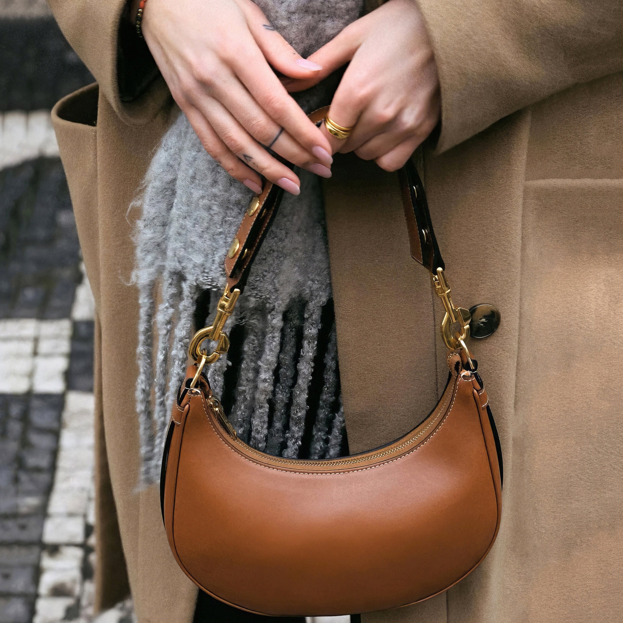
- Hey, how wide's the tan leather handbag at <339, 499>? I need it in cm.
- 23.4cm.
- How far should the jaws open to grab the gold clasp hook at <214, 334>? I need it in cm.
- 2.0cm.
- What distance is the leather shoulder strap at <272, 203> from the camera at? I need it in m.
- 0.565m.
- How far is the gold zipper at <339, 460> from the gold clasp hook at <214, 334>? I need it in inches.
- 4.7in.
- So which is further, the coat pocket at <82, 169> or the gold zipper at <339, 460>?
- The coat pocket.
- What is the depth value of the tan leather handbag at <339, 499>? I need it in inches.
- 21.9in.
